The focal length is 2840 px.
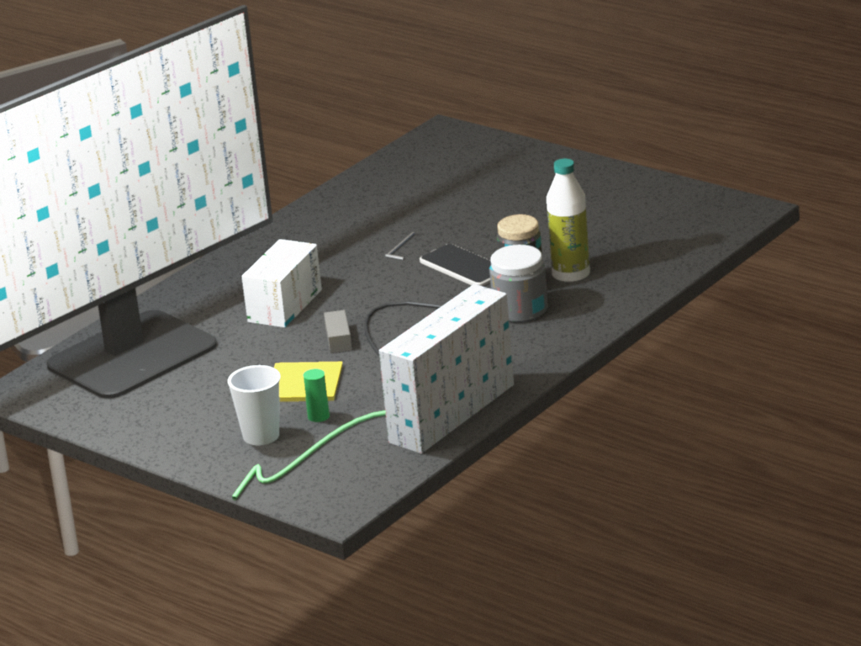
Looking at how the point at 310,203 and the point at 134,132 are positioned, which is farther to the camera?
the point at 310,203

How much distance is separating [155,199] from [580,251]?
2.163ft

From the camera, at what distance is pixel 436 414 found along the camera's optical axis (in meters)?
3.978

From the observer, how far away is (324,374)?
4.048 m

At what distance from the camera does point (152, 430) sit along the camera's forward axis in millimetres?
4090

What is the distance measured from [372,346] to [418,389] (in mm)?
333

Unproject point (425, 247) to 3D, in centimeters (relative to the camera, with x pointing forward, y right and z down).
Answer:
(452.7, -0.9, -12.0)

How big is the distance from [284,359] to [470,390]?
348 millimetres

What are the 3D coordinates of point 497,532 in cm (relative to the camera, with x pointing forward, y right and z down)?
(551.1, 13.0, 40.7)

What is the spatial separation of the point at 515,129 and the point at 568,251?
2800 mm

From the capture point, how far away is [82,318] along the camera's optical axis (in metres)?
5.445

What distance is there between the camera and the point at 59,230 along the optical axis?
4112 millimetres

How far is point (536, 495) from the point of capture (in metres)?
5.620

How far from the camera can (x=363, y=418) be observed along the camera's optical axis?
406.0 centimetres

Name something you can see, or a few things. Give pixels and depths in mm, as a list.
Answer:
- cup (256, 403): 3986 mm
- bottle (567, 225): 4340 mm

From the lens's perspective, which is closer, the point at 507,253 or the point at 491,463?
the point at 507,253

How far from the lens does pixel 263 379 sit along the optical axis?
4041mm

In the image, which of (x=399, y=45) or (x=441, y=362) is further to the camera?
(x=399, y=45)
